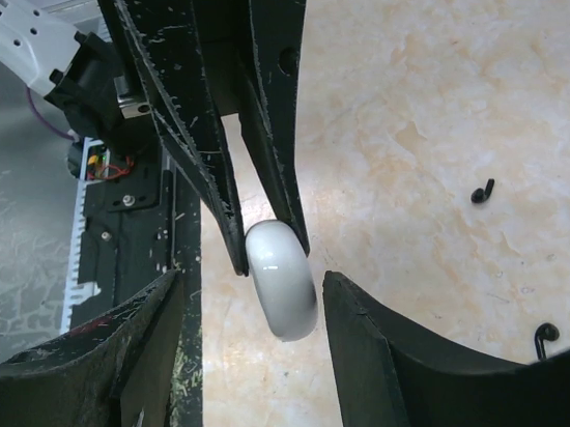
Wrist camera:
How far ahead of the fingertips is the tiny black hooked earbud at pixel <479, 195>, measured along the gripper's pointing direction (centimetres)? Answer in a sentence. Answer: In the gripper's forward direction, the gap from the tips to the tiny black hooked earbud at pixel <479, 195> measures 19.3 cm.
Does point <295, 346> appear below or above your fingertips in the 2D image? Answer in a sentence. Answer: In the 2D image, point <295, 346> is below the fingertips.
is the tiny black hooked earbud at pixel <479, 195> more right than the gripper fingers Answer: Yes.
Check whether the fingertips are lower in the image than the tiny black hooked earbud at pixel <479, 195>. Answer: Yes.
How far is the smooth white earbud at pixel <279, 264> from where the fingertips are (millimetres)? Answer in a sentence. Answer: Measured at the fingertips, my distance to the smooth white earbud at pixel <279, 264> is 10 mm.
